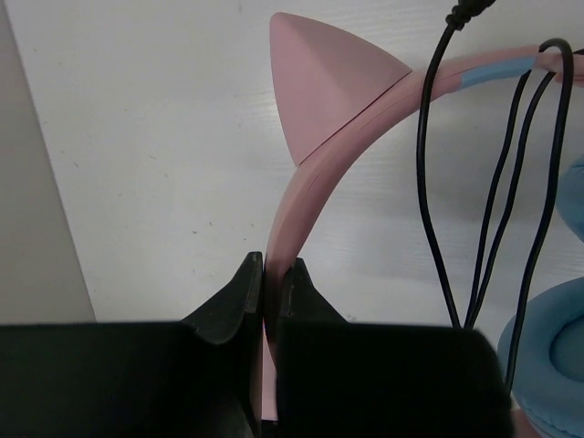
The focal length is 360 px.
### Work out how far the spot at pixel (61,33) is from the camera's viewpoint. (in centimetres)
approx. 38.3cm

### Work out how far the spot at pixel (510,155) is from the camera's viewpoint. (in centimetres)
approx. 25.4cm

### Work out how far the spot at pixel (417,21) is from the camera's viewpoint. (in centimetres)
approx. 25.1cm

